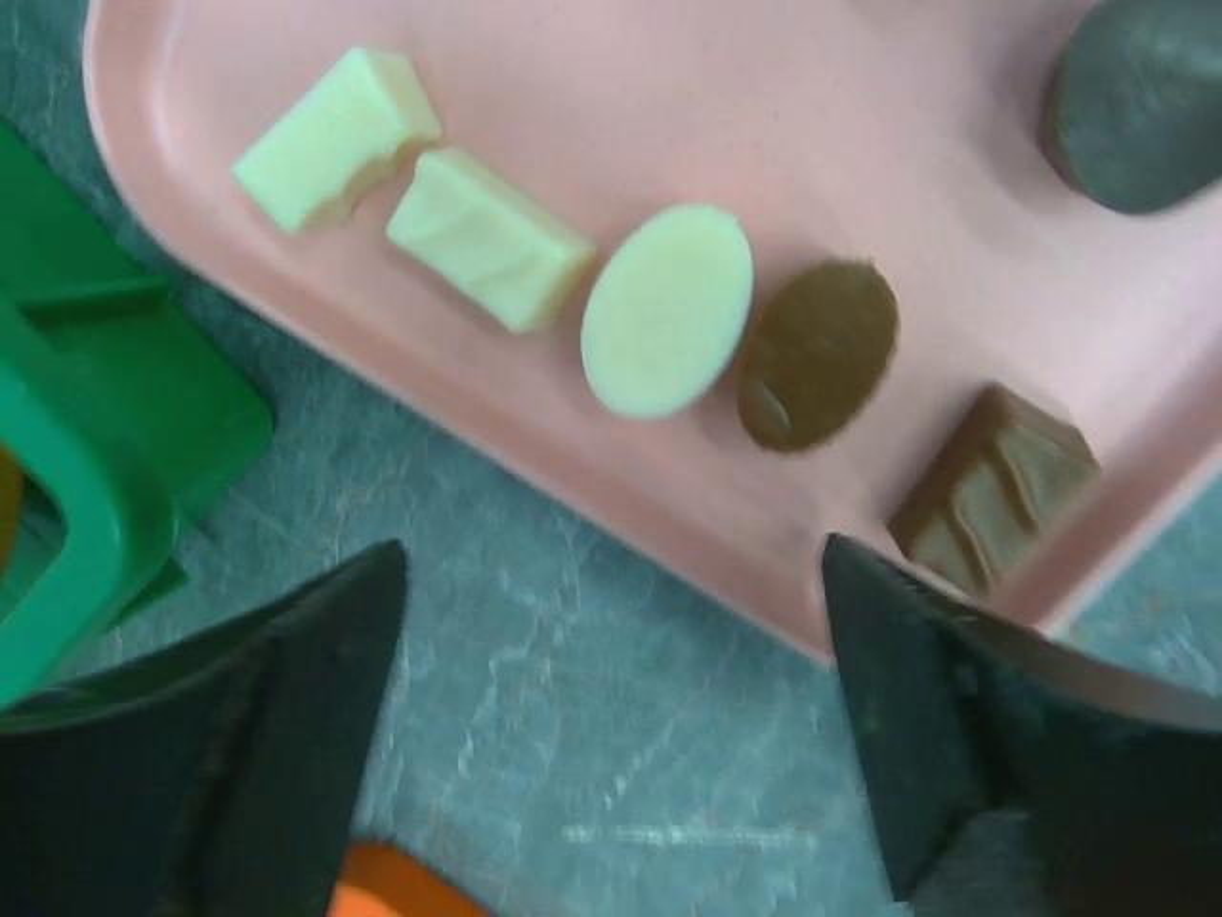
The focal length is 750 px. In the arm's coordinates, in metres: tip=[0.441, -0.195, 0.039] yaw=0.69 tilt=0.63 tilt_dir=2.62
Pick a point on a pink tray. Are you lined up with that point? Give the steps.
Pink tray: at (863, 128)
Going straight down, the gripper lands at: (623, 540)
Error right in the image ≈ 0.041 m
Error up in the image ≈ 0.079 m
Image right, in the arm's axes = (cos(yaw), sin(yaw)) = (cos(0.69), sin(0.69)) = (0.771, 0.637)
Image up, in the arm's axes = (-sin(yaw), cos(yaw)) = (-0.637, 0.771)
Move = error right * image right + error up * image up = 0.041 * (0.771, 0.637) + 0.079 * (-0.637, 0.771) = (-0.019, 0.087) m
New position = tip + move = (0.441, -0.195) + (-0.019, 0.087) = (0.422, -0.108) m
Distance to move = sqrt((-0.019)^2 + 0.087^2) = 0.089 m
Lined up (within 0.02 m)? 0.089 >= 0.02, so no
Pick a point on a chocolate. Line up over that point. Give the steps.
Chocolate: at (1012, 469)
Going straight down, the gripper lands at: (623, 540)
Error right in the image ≈ 0.071 m
Error up in the image ≈ 0.022 m
Image right, in the arm's axes = (cos(yaw), sin(yaw)) = (cos(0.69), sin(0.69)) = (0.771, 0.637)
Image up, in the arm's axes = (-sin(yaw), cos(yaw)) = (-0.637, 0.771)
Move = error right * image right + error up * image up = 0.071 * (0.771, 0.637) + 0.022 * (-0.637, 0.771) = (0.041, 0.062) m
New position = tip + move = (0.441, -0.195) + (0.041, 0.062) = (0.482, -0.133) m
Distance to move = sqrt(0.041^2 + 0.062^2) = 0.074 m
Lined up before moving (within 0.02 m)? 0.074 >= 0.02, so no
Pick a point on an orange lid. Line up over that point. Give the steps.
Orange lid: at (384, 883)
Going straight down, the gripper lands at: (623, 540)
Error right in the image ≈ -0.073 m
Error up in the image ≈ -0.116 m
Image right, in the arm's axes = (cos(yaw), sin(yaw)) = (cos(0.69), sin(0.69)) = (0.771, 0.637)
Image up, in the arm's axes = (-sin(yaw), cos(yaw)) = (-0.637, 0.771)
Move = error right * image right + error up * image up = -0.073 * (0.771, 0.637) + (-0.116) * (-0.637, 0.771) = (0.018, -0.136) m
New position = tip + move = (0.441, -0.195) + (0.018, -0.136) = (0.459, -0.331) m
Distance to move = sqrt(0.018^2 + (-0.136)^2) = 0.137 m
Lined up before moving (within 0.02 m)? 0.137 >= 0.02, so no
